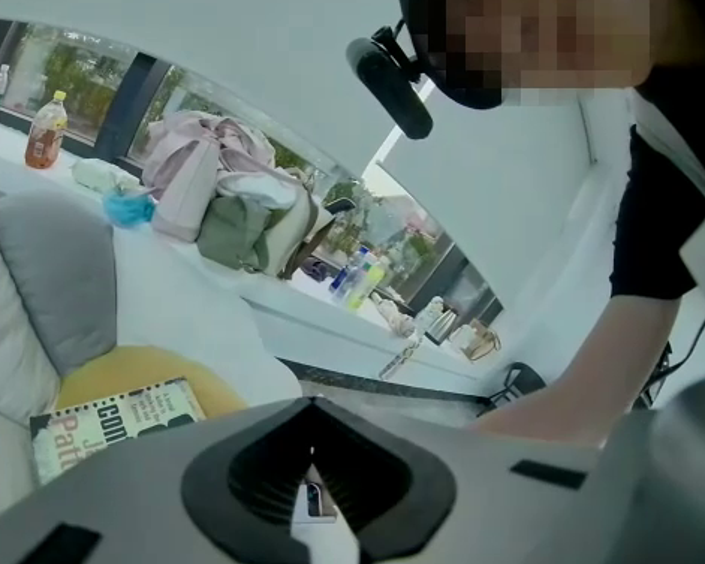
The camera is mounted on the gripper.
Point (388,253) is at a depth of 131 cm.
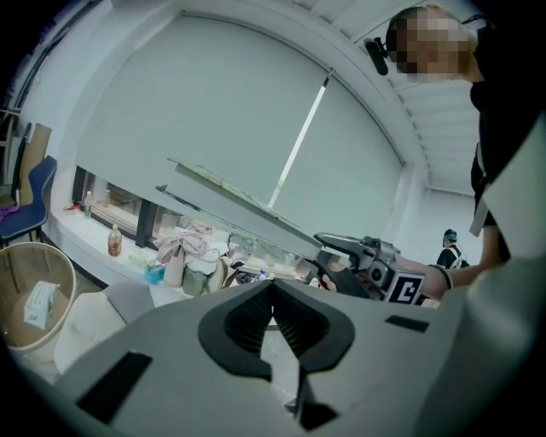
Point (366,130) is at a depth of 77 cm.
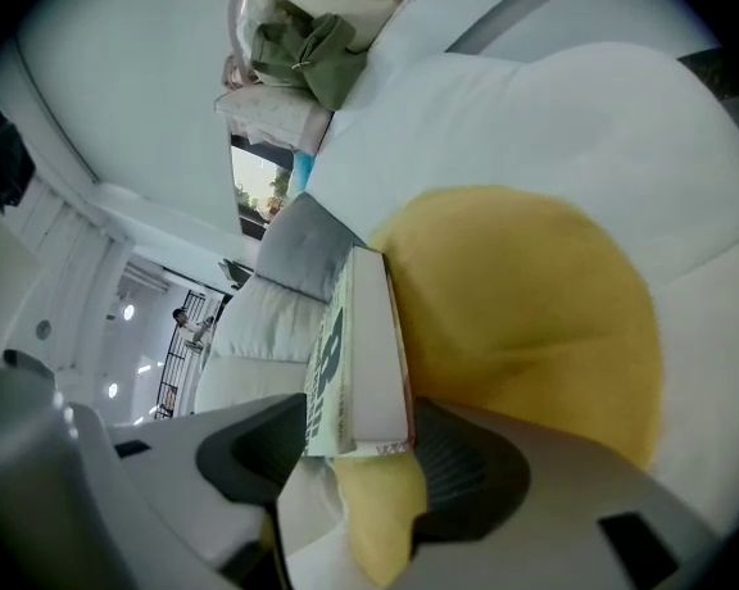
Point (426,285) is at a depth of 12 cm.
